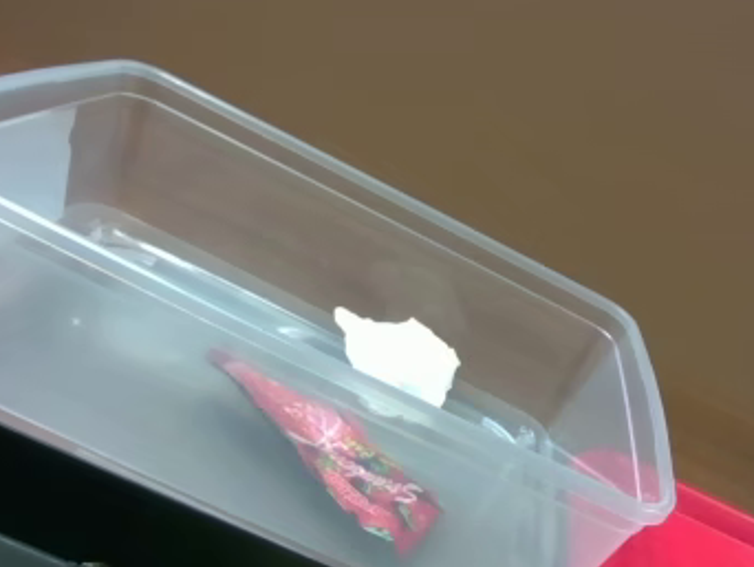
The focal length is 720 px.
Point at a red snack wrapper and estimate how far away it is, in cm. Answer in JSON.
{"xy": [378, 497], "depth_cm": 28.2}
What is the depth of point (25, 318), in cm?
26.2
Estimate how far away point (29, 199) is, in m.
0.34
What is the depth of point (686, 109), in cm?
55.2
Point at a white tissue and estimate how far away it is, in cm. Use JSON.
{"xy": [397, 354], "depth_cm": 37.7}
